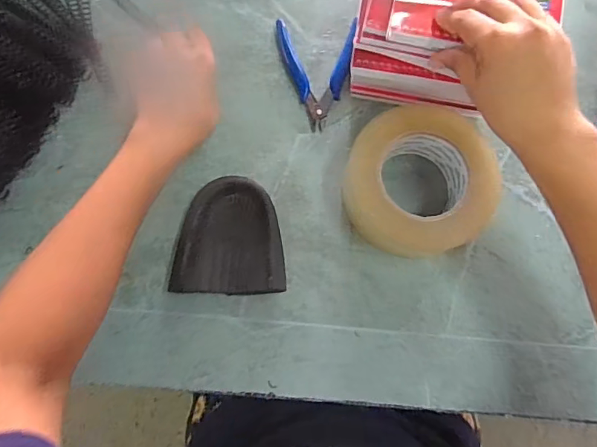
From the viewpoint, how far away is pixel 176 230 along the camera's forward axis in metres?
0.451

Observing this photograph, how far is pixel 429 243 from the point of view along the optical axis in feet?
1.347

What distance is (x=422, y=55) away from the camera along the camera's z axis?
1.234 ft

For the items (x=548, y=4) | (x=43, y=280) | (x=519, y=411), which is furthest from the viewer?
(x=519, y=411)

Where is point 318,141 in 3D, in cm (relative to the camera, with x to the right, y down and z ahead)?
(1.9, -8.2, 46.7)

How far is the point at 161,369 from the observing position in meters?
0.422

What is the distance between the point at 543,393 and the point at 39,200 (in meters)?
0.502

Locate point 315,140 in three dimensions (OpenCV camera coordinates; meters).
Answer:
(0.017, -0.082, 0.467)

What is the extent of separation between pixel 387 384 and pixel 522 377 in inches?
4.83

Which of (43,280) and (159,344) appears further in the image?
(159,344)

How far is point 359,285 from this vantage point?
44.0cm

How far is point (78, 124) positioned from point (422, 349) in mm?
395

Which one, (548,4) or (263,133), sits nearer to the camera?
(548,4)

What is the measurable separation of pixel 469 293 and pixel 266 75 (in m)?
0.292

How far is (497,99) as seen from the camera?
0.320m

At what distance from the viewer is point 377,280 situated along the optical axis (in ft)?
1.449

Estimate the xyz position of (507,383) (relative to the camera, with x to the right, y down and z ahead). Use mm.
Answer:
(189, 144, 427)

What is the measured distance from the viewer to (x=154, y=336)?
0.429 meters

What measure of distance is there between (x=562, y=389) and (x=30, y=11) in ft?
2.062

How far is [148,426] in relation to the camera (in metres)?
1.250

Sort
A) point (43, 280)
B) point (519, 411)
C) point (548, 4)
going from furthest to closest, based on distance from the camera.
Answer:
point (519, 411), point (548, 4), point (43, 280)

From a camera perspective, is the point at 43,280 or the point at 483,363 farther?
the point at 483,363

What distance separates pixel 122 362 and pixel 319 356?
0.581ft
